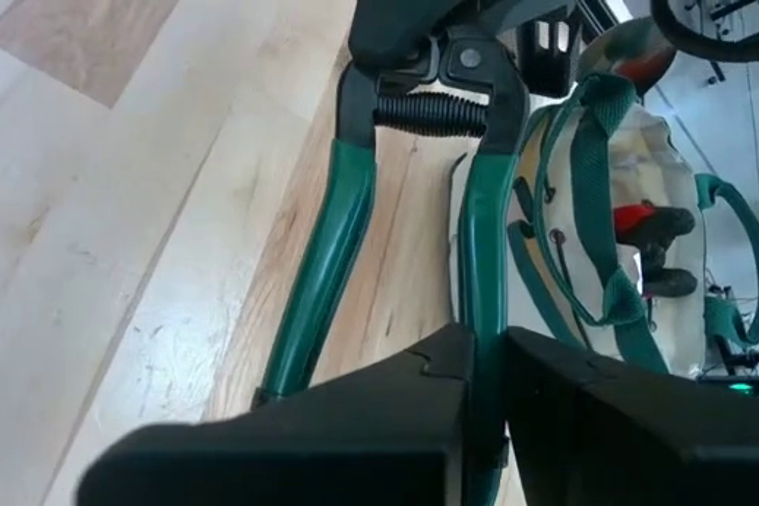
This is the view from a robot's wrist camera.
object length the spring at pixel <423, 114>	2.3 centimetres.
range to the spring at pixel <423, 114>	10.2 centimetres.
